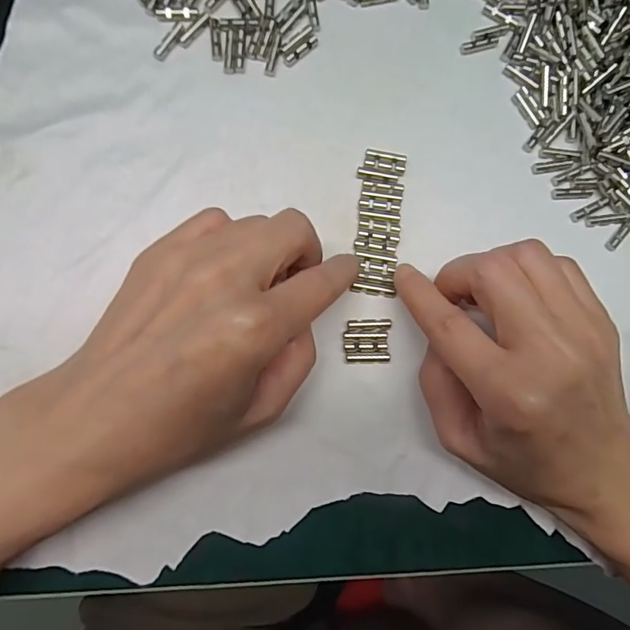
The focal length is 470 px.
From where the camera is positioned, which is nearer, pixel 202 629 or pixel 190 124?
pixel 190 124

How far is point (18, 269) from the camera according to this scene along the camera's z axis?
21.3 centimetres

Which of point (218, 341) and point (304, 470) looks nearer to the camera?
point (218, 341)

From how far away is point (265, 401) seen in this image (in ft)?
0.58

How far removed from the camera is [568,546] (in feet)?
0.69

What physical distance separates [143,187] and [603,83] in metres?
0.23

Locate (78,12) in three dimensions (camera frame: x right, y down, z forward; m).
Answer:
(-0.113, -0.145, 0.224)

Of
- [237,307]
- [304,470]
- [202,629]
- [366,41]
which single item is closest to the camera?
[237,307]

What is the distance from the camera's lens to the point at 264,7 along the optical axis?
224mm

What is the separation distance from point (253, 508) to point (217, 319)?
3.94 inches

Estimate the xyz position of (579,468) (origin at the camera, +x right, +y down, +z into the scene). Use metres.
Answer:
(0.097, 0.056, 0.168)

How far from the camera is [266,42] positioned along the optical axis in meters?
0.22

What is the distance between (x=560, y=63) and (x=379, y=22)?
0.10 meters

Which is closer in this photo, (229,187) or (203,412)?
(203,412)

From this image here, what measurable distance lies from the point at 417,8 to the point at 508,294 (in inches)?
6.62

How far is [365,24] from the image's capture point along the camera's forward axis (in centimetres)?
22.8

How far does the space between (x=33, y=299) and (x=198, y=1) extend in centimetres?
16.0

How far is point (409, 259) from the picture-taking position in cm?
21.7

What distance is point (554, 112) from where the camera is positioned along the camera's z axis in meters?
0.23

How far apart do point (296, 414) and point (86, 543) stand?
0.324ft

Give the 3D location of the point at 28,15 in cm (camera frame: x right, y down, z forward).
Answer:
(-13.4, -14.1, 22.2)

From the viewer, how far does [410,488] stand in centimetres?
20.9

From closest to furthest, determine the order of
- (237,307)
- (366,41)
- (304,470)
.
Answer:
(237,307)
(304,470)
(366,41)
